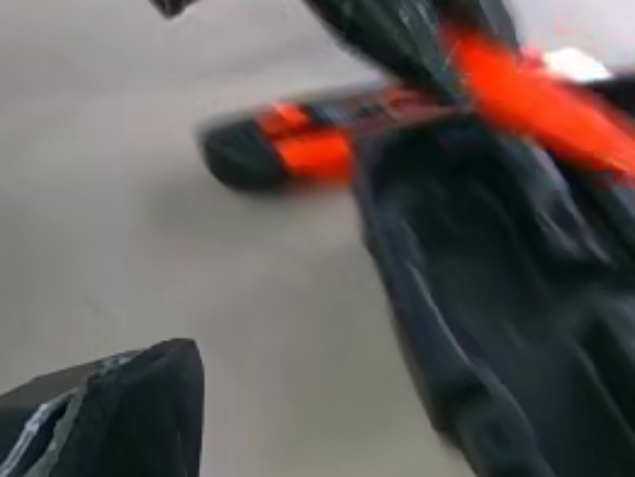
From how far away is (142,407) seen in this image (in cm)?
8.4

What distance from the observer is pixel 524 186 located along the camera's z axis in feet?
0.93

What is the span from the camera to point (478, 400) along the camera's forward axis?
0.23 m

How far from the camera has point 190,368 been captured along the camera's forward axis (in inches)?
3.87

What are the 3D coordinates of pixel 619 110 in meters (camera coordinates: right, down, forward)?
(0.096, -0.040, 0.298)

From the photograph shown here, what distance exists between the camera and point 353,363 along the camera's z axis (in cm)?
26.4

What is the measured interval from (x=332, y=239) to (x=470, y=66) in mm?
68

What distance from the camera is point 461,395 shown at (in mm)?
236

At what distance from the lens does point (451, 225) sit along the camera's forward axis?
0.28 meters

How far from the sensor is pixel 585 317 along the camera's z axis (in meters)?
0.25

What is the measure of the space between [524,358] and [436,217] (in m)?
0.06

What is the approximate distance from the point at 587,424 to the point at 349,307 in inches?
3.12

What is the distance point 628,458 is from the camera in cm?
22.3

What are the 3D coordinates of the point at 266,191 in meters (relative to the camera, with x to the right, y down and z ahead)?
(-0.016, -0.015, 0.317)

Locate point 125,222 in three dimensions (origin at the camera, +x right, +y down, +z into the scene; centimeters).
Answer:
(-6.0, -0.5, 31.4)
